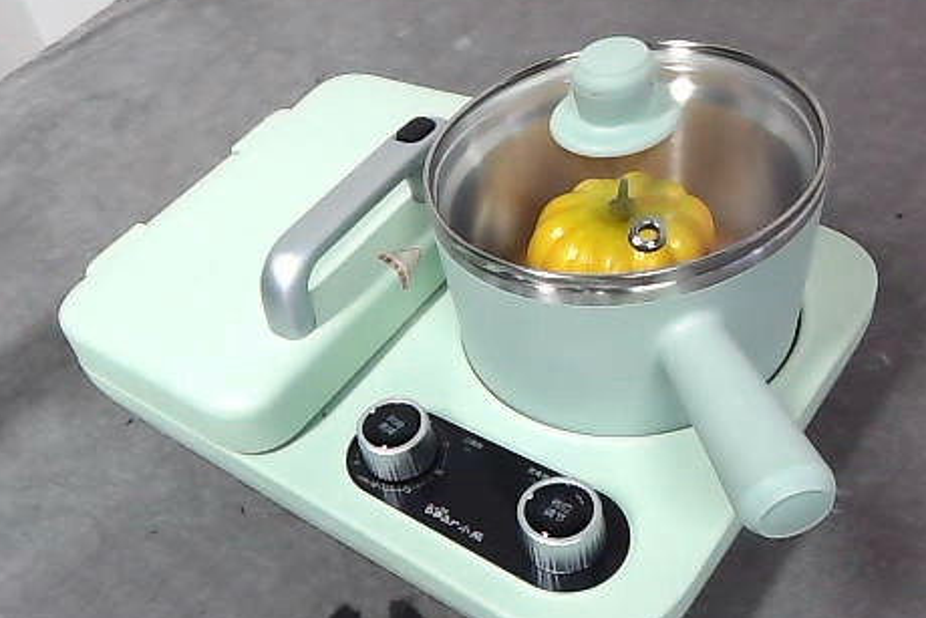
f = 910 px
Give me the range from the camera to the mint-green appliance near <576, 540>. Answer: 343 millimetres
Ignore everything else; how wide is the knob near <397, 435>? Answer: 33 millimetres
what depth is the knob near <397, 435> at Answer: 393 millimetres
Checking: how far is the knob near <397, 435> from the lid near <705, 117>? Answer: 188 millimetres
